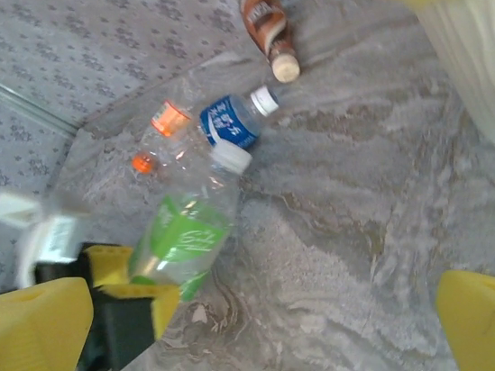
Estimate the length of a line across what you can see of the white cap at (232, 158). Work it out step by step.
True size ~ 3.4 cm
Endpoints: (213, 148), (248, 166)
Size in the image = sqrt((248 - 213)**2 + (166 - 148)**2) = 39 px
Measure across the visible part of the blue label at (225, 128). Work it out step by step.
True size ~ 4.3 cm
Endpoints: (208, 140), (238, 119)
Size in the image = sqrt((238 - 208)**2 + (140 - 119)**2) = 37 px
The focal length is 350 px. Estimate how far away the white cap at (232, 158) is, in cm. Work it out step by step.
Distance from the camera = focal length * true size / size in the image = 350 * 3.4 / 39 = 30.5 cm
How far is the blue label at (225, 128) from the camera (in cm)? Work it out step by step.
Distance from the camera = focal length * true size / size in the image = 350 * 4.3 / 37 = 40.7 cm
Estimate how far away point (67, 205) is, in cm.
24.6
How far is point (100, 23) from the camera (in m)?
0.610
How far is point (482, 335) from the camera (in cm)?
7.6
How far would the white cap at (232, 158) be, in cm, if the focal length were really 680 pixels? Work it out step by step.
Distance from the camera = focal length * true size / size in the image = 680 * 3.4 / 39 = 59.3 cm
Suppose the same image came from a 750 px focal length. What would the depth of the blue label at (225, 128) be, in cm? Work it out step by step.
Distance from the camera = focal length * true size / size in the image = 750 * 4.3 / 37 = 87.2 cm
